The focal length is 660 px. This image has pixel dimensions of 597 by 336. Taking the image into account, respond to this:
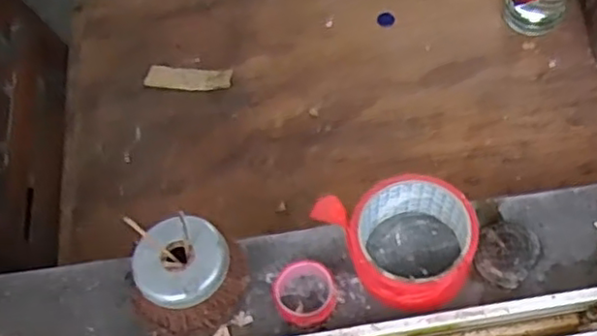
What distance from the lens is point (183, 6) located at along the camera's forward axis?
945 millimetres

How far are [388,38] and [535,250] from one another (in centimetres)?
46.7

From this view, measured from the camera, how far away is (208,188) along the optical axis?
31.42 inches

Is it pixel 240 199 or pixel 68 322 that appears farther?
pixel 240 199

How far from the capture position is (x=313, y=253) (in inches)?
20.30

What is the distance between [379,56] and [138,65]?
32.3 cm

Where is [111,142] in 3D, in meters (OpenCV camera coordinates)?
(-0.233, -0.031, 0.849)

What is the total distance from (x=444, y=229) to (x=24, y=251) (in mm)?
508

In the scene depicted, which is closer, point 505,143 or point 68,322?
point 68,322

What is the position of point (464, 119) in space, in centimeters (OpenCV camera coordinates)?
(20.5, -6.0, 80.5)

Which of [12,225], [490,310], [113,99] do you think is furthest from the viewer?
[113,99]

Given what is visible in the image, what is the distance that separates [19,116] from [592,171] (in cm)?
68.1

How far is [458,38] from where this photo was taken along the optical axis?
34.01 inches

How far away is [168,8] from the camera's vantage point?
94.7 cm

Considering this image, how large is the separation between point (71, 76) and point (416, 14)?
47.2 centimetres

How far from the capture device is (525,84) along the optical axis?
0.816 metres

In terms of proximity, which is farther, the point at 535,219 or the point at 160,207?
the point at 160,207

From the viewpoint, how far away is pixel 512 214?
513mm

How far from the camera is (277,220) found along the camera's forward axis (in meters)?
0.771

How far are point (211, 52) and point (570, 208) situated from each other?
54.7 centimetres

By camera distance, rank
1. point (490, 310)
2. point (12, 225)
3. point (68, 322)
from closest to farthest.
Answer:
1. point (490, 310)
2. point (68, 322)
3. point (12, 225)

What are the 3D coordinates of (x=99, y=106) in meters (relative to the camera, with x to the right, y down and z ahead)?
(-0.256, -0.079, 0.876)

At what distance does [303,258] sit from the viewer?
0.512 m
